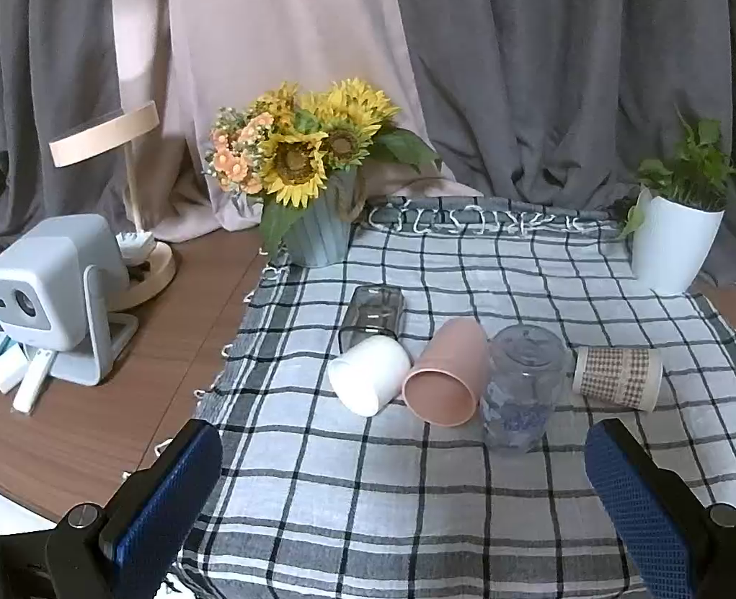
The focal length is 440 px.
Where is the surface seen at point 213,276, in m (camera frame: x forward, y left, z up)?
(0.683, 0.249, 0.037)

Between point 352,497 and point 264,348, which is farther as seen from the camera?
point 264,348

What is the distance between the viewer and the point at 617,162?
0.670 meters

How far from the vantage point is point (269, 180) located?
20.09 inches

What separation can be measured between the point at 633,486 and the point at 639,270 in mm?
636

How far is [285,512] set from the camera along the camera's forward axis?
35.4 centimetres

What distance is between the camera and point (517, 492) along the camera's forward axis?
1.149 feet

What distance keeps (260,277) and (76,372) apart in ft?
1.030

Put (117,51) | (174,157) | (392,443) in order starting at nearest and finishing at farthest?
(392,443)
(117,51)
(174,157)

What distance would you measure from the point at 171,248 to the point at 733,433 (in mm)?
915

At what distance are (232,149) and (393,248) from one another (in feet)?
1.009

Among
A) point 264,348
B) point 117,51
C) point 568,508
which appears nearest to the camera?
point 568,508

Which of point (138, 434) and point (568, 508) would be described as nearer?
point (568, 508)

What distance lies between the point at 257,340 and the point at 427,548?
0.325 meters

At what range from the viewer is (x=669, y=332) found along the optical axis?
0.496m

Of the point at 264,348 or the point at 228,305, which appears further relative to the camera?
the point at 228,305

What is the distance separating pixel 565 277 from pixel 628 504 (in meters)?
0.590

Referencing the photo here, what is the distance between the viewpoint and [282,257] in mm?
707

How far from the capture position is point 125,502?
7.4 centimetres

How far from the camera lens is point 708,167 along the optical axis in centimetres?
43.2

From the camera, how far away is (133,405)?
1.529 feet

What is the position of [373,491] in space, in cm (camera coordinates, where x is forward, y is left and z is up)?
(36.8, -0.3, -17.0)

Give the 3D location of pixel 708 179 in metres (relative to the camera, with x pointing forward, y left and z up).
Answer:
(0.450, -0.454, 0.163)
